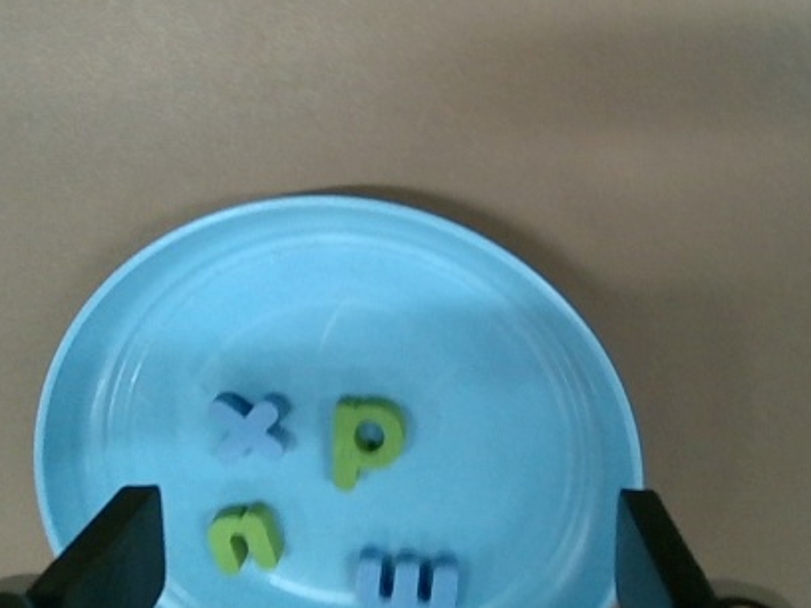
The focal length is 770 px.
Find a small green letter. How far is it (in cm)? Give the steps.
Position in the image: (366, 426)
Endpoints: (334, 445), (402, 445)
Size in the image = 402 - 334 = 68 px
Actual size ≈ 2.3 cm
Depth = focal length * actual size / size in the image = 770 * 2.3 / 68 = 26.0 cm
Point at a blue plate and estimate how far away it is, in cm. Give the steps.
Position in the image: (301, 303)
Endpoints: (36, 453), (639, 453)
Size in the image = 639 - 36 = 603 px
Actual size ≈ 19.6 cm
Depth = focal length * actual size / size in the image = 770 * 19.6 / 603 = 25.0 cm
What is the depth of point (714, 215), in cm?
25.2
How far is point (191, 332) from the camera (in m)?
0.263
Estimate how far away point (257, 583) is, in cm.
28.4
